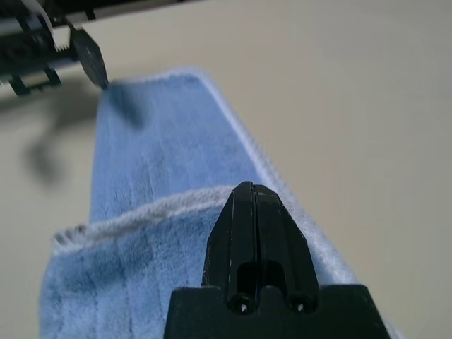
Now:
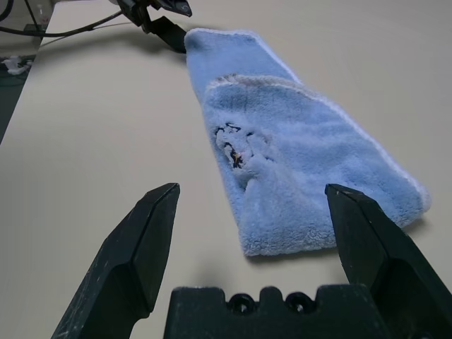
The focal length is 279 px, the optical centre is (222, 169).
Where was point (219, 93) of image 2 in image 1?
moved
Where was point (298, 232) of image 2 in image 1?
out of view
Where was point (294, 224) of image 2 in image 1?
out of view
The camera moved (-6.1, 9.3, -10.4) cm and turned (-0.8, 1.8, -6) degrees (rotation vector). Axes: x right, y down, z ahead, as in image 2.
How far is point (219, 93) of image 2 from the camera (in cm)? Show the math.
Match in image 1: it moved, so can't triangulate
Estimated depth ≈ 13.3 cm
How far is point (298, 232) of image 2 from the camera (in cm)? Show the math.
Match in image 1: out of view, so can't triangulate
Estimated depth ≈ 9.5 cm
